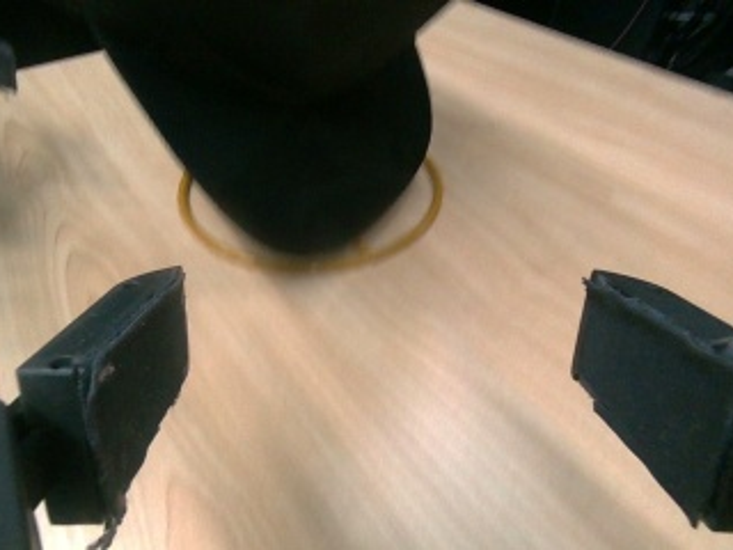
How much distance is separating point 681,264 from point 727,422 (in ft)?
0.78

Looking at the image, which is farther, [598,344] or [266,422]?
[266,422]

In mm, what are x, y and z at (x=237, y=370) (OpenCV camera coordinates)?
(-56, 41, 211)

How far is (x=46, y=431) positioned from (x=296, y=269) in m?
0.20

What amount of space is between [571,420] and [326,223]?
5.36 inches

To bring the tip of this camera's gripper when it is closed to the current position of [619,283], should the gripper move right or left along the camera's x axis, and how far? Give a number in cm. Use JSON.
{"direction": "right", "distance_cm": 4.3}

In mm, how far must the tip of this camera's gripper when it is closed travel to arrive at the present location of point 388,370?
108

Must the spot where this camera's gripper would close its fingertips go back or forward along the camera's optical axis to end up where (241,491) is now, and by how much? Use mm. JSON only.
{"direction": "forward", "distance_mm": 62}

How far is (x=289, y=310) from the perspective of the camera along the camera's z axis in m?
0.24

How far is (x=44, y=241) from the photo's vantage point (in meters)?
0.26

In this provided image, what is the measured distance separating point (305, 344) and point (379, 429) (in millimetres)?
51

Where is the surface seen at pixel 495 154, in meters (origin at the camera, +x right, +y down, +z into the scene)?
(0.086, -0.081, 0.342)

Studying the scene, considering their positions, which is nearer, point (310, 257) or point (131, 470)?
point (131, 470)

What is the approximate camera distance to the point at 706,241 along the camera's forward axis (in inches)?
11.17

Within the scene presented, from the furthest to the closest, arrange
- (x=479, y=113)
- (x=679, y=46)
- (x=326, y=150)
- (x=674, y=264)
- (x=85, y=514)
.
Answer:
(x=679, y=46) → (x=479, y=113) → (x=674, y=264) → (x=326, y=150) → (x=85, y=514)

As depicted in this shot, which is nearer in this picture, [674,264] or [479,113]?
[674,264]

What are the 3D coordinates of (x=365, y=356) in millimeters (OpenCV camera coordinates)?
(-1, 36, 220)

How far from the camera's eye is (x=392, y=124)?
270 millimetres

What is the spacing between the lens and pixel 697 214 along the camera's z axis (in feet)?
0.99

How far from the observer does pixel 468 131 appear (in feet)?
1.19

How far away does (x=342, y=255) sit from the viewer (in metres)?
0.26

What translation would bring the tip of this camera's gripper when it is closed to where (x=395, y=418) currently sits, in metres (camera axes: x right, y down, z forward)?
(0.010, 0.050, 0.086)

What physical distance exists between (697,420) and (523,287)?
0.612 ft

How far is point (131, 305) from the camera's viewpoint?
0.251ft

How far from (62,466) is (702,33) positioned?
2.03m

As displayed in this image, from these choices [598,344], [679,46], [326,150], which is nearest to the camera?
[598,344]

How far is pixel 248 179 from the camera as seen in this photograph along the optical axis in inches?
8.27
